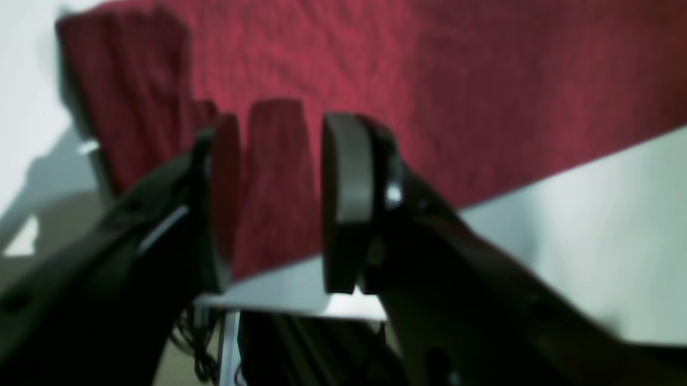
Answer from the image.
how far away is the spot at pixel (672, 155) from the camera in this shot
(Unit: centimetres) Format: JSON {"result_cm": 21.4}
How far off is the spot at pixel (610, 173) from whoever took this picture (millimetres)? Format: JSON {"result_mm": 205}
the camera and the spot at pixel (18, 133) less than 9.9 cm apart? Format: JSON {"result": false}
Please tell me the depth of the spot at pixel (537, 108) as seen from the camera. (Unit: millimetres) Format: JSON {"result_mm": 189}
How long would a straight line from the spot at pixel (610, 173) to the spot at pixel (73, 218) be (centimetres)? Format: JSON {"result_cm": 22.4}
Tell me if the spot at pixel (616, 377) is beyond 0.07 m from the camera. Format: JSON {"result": false}
